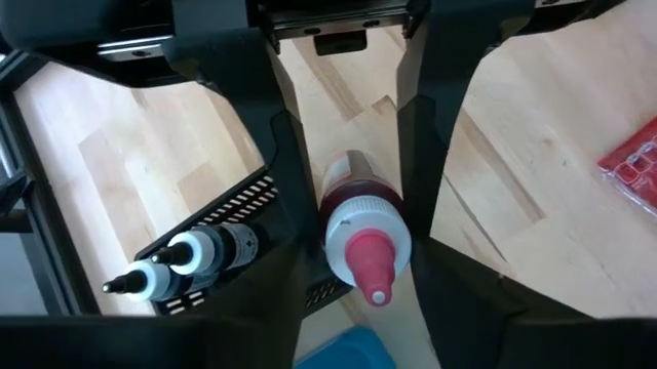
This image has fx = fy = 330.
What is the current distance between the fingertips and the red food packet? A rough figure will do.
The distance from the fingertips to the red food packet is 236 mm.
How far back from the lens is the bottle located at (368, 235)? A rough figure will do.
The bottle located at (368, 235) appears at a camera distance of 96 mm.
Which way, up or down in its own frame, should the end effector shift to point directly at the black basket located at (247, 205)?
For pointing at the black basket located at (247, 205), the required vertical shift in the gripper's frame is down.
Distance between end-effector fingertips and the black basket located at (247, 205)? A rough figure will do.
The distance from the fingertips to the black basket is 197 mm.
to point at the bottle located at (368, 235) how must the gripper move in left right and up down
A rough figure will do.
In the plane at right angles to the fingers, the tool must move to align with the bottle located at (368, 235) by 1 mm right and 10 mm up.
